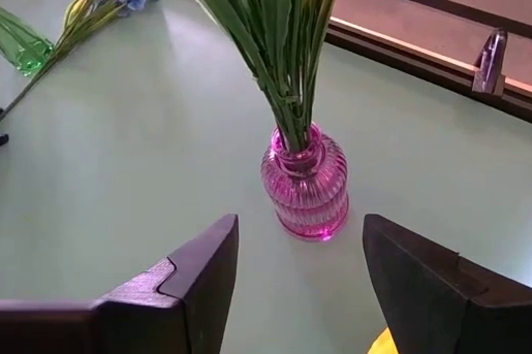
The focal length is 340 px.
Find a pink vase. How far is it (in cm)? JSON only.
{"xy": [305, 175], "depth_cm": 20.8}
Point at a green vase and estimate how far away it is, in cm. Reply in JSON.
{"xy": [23, 46], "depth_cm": 43.7}
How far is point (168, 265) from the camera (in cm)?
6.9
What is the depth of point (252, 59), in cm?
12.6
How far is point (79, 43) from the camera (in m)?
0.46
